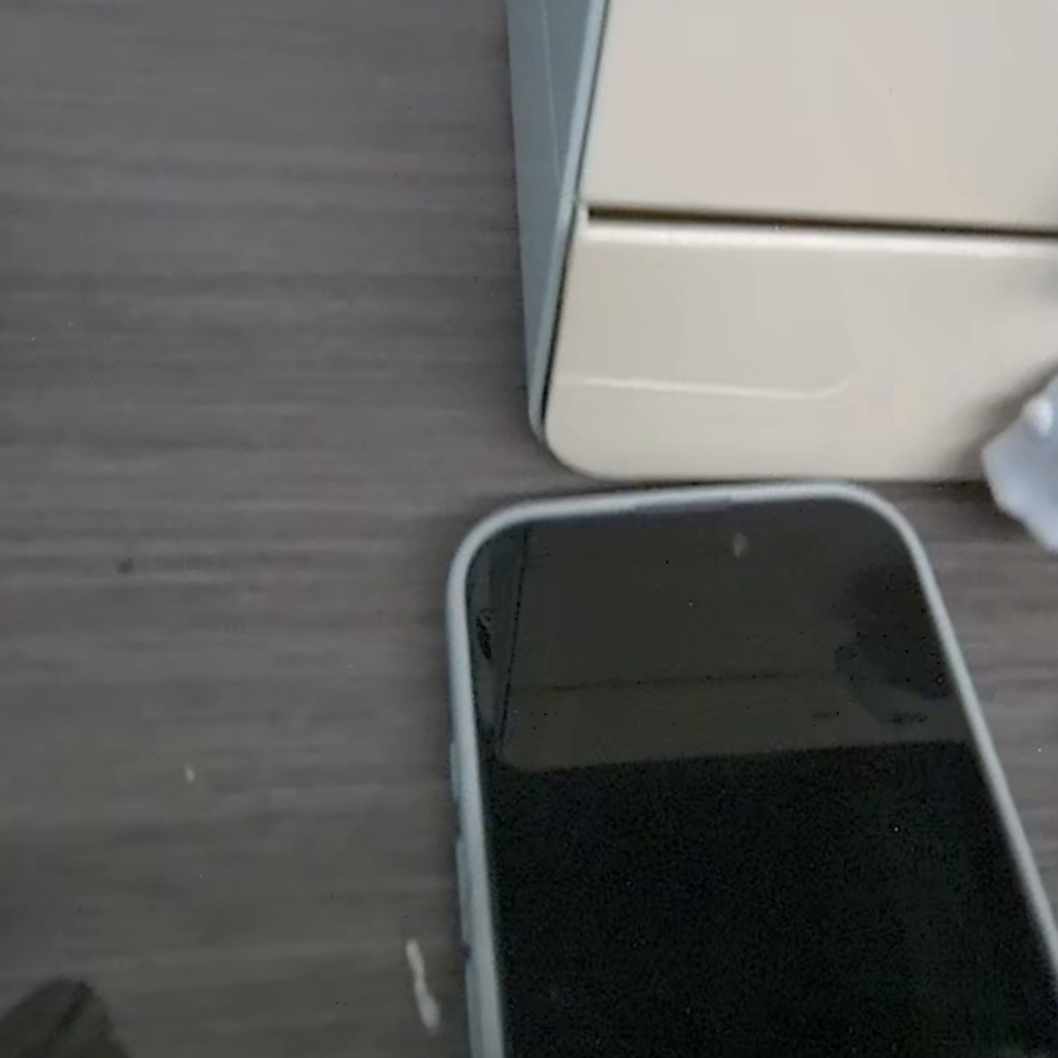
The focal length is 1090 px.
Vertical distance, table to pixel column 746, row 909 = 0.0 cm
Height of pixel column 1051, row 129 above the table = 7.3 cm
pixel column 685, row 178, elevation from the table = 6.4 cm
